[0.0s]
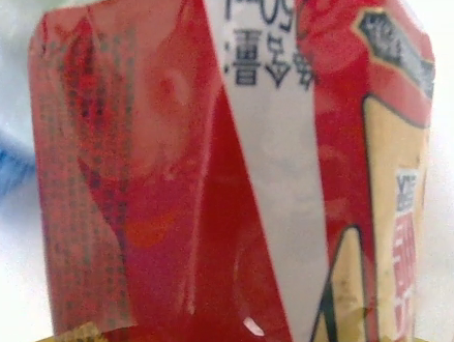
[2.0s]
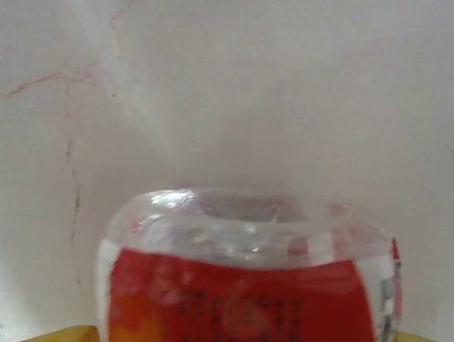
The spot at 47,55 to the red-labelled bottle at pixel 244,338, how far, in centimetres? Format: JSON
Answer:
{"answer_cm": 9.1}
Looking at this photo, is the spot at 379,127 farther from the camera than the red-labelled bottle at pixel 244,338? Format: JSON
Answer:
{"answer": true}
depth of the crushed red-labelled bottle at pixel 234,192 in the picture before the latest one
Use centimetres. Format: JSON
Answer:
{"answer_cm": 5.4}
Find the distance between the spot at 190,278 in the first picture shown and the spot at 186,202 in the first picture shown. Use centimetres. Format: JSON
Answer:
{"answer_cm": 1.0}
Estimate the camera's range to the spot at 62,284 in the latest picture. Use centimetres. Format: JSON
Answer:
{"answer_cm": 11.6}
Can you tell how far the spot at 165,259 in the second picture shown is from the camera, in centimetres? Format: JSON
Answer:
{"answer_cm": 6.4}
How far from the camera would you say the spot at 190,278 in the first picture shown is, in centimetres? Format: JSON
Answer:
{"answer_cm": 5.3}
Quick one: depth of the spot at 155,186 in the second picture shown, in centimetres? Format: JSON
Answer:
{"answer_cm": 11.5}
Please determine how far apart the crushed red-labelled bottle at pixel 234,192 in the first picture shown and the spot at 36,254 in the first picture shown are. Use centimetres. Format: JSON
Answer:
{"answer_cm": 10.9}
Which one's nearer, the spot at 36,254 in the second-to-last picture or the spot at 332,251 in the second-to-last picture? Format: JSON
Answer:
{"answer": "spot at 332,251 in the second-to-last picture"}
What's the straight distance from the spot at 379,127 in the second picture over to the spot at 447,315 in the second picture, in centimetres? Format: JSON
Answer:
{"answer_cm": 6.4}
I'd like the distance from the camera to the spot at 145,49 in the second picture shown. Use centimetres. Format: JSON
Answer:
{"answer_cm": 11.3}
